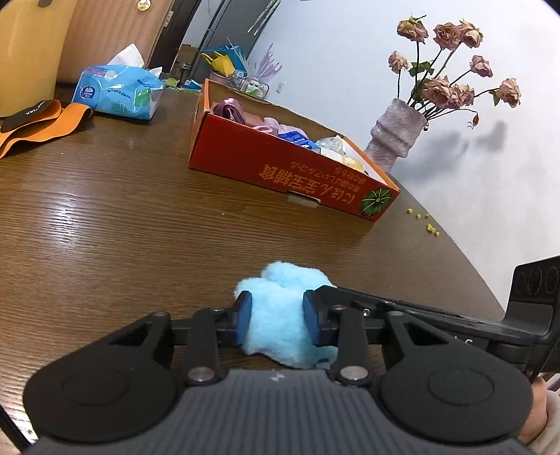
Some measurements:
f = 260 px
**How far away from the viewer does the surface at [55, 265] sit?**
12.5 centimetres.

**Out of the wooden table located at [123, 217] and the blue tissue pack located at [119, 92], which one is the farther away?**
The blue tissue pack.

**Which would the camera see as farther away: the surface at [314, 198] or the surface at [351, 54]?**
The surface at [351, 54].

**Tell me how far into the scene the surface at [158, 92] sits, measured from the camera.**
31.2 centimetres.

